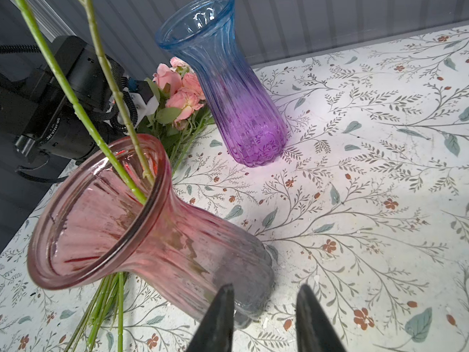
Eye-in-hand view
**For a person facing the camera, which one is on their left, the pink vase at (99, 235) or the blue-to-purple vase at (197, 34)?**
the blue-to-purple vase

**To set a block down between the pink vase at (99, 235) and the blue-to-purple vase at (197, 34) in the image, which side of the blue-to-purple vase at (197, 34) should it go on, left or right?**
left

